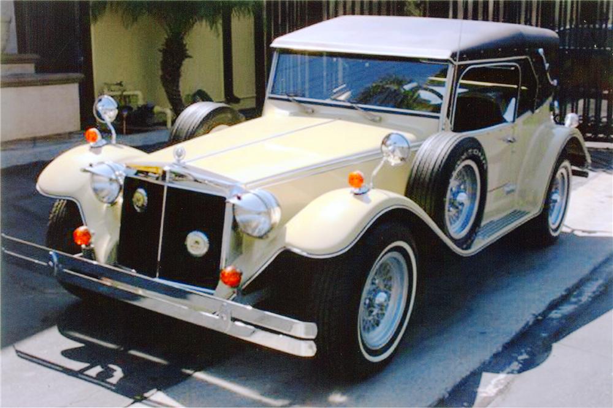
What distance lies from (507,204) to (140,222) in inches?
113

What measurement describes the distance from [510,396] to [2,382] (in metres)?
2.63

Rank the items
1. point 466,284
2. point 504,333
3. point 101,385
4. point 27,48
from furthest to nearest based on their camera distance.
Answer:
point 27,48, point 466,284, point 504,333, point 101,385

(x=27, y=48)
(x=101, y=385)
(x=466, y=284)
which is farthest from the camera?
(x=27, y=48)

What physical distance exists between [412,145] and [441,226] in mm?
601

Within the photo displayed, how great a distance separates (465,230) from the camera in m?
4.90

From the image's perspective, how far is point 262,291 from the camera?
409 centimetres

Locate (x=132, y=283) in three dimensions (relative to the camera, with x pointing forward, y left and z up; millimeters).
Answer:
(3949, 893, -405)

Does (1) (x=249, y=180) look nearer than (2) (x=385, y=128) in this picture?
Yes

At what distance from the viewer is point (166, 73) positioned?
10820 millimetres

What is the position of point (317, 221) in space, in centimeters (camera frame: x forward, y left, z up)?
(382, -5, -9)

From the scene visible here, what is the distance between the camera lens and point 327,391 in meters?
3.93

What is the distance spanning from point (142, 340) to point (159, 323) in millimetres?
245

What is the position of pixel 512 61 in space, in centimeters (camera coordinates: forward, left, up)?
(580, -155, 107)

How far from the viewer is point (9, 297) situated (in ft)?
16.7

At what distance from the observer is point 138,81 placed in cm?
1109

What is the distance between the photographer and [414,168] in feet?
15.0

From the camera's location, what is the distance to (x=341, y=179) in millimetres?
4484

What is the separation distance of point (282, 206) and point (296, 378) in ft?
2.99

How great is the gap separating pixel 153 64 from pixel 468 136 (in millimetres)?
7479

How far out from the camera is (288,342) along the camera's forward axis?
351 centimetres

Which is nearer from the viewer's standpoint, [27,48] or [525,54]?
[525,54]
